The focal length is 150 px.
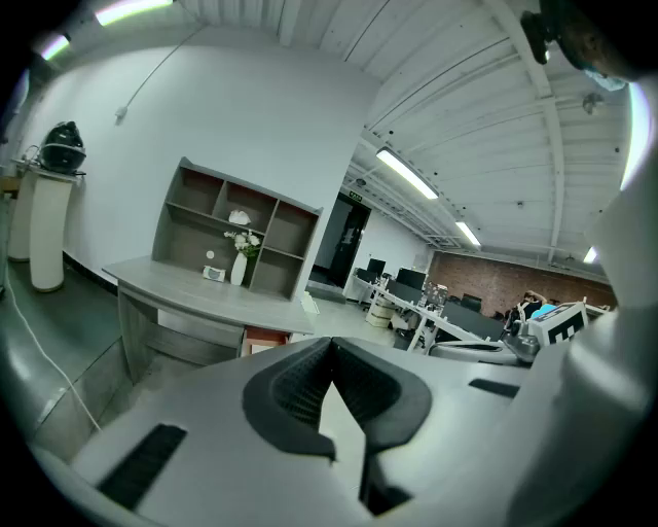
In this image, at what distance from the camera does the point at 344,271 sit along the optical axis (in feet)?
13.432

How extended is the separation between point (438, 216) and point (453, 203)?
0.731 meters

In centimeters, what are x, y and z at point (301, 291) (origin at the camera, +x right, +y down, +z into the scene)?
(-18.7, 18.8, 103.5)

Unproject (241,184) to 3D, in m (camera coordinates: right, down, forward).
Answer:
(-0.449, -0.406, 0.679)

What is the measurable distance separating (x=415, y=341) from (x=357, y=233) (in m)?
2.891

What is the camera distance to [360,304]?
4179 millimetres

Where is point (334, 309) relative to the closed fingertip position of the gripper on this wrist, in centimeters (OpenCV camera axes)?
(10.8, 91.4, 312.8)

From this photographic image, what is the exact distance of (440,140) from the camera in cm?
131.1

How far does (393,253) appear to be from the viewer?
438.1 centimetres

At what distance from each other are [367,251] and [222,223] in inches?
146.15

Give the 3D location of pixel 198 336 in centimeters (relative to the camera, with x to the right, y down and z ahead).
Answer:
(-70.0, 38.7, 64.4)

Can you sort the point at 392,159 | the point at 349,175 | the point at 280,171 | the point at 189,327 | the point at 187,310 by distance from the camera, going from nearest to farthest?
the point at 187,310, the point at 189,327, the point at 280,171, the point at 392,159, the point at 349,175

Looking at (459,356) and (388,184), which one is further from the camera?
(388,184)

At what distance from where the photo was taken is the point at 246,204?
80.2cm

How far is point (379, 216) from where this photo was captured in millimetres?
4054

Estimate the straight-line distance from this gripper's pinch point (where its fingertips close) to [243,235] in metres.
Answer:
0.816

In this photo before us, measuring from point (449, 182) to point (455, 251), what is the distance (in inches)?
128.31

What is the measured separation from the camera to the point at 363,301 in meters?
4.185

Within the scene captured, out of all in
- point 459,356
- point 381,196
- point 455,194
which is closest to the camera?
point 459,356

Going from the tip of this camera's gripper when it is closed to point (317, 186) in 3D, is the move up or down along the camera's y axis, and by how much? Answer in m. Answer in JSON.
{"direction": "up", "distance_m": 0.551}

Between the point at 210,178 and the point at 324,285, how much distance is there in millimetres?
3328

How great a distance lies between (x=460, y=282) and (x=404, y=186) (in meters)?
3.614

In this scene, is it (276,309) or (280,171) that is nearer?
(276,309)

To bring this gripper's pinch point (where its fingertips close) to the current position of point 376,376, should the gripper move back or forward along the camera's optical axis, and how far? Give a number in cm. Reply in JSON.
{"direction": "back", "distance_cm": 5.2}

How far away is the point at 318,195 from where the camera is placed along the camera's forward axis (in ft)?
3.110

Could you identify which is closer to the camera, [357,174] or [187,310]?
[187,310]

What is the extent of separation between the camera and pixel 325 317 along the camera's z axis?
106.14 inches
